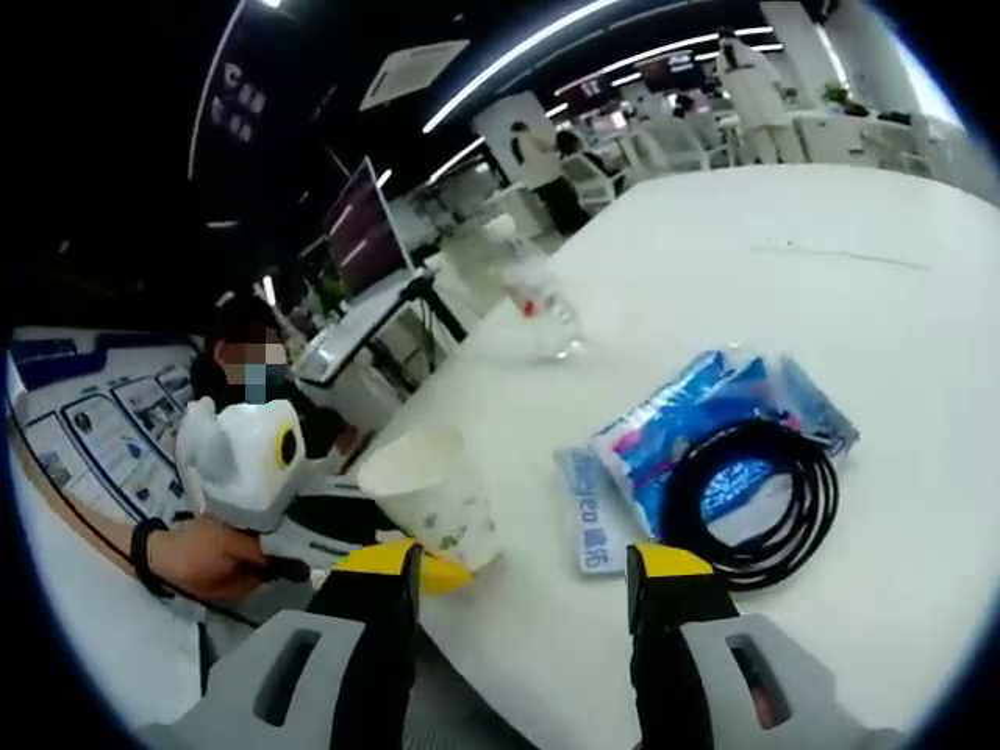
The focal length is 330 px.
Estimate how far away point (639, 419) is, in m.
0.243
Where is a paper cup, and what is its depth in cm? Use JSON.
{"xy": [449, 500], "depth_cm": 16.5}
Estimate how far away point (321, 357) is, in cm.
55.2
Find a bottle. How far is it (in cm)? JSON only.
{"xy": [519, 261], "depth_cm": 32.7}
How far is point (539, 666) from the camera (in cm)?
15.7
